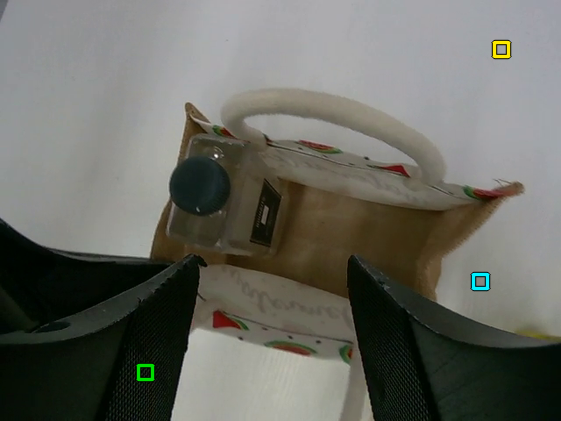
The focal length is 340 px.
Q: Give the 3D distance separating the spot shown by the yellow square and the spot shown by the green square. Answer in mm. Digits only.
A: 436
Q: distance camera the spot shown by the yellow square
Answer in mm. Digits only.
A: 357
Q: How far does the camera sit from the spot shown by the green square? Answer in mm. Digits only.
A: 88
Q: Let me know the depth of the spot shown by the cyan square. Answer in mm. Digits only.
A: 328
